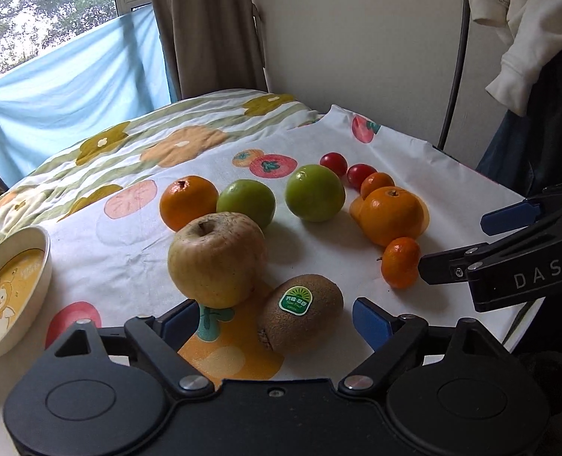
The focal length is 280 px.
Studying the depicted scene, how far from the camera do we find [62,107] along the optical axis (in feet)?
3.42

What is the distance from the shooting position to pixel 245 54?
1284 mm

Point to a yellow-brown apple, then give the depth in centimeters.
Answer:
(216, 258), 16.5 centimeters

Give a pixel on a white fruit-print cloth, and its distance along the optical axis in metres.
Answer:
[411,156], 0.279 metres

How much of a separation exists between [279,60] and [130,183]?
3.186 ft

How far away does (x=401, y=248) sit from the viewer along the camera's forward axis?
0.623 feet

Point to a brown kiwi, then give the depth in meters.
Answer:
(300, 318), 0.154 meters

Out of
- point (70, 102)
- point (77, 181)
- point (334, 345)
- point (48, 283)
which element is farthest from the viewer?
point (70, 102)

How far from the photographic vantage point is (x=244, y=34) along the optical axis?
120.0 centimetres

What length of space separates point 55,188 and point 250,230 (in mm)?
1024

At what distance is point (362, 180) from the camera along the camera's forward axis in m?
0.28

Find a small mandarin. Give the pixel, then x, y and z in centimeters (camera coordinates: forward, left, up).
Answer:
(400,261), at (18.6, -8.6, -2.3)

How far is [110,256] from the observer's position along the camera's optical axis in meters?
0.25

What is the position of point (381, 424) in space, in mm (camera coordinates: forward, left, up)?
(45, -21, -41)

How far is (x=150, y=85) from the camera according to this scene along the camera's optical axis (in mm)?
1288

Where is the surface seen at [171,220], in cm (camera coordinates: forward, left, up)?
(24.5, 10.2, 0.7)

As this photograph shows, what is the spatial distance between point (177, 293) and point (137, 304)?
38mm

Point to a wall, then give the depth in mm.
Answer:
(356, 56), 818 mm

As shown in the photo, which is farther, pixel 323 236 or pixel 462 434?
pixel 323 236

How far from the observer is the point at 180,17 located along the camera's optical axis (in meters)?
1.00

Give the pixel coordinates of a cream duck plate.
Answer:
(9, 294)

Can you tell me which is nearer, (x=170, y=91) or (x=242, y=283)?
(x=242, y=283)

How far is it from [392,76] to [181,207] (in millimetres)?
815
